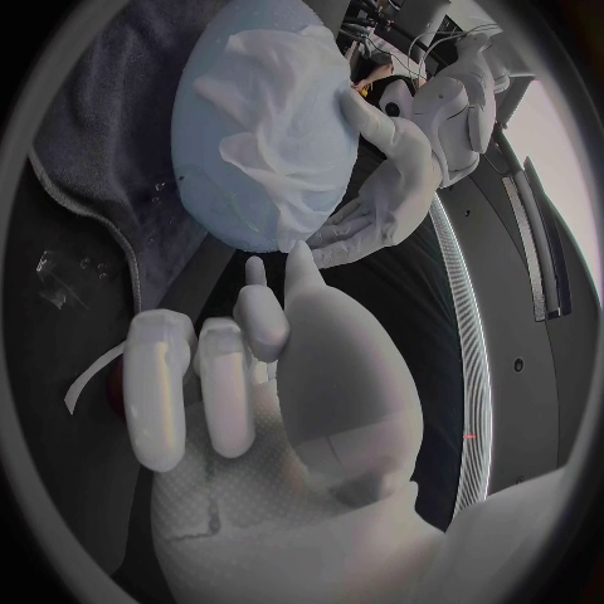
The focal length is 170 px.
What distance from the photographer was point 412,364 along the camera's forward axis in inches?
33.83

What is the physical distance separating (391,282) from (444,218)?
143.6cm

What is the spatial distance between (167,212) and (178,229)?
29 millimetres

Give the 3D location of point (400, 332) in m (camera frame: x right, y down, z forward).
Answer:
(0.628, 0.152, 0.914)

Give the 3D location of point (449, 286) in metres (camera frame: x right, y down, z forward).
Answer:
(1.535, -0.124, 1.299)

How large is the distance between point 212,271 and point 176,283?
0.337 feet

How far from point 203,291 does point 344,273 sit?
796 mm

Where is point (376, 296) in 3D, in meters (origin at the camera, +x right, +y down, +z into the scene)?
(0.479, -0.026, 0.958)

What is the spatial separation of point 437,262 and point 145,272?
6.698 ft

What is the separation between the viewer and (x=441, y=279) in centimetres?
128.0

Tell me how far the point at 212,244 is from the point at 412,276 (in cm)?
136.1

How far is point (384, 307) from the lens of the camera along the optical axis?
944 mm

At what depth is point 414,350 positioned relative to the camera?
35.40 inches

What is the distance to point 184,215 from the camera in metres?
0.174

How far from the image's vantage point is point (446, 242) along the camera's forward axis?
1451 mm

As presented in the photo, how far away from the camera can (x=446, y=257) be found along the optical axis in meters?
1.418

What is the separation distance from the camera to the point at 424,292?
1127 millimetres

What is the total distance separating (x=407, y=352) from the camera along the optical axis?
0.877 m
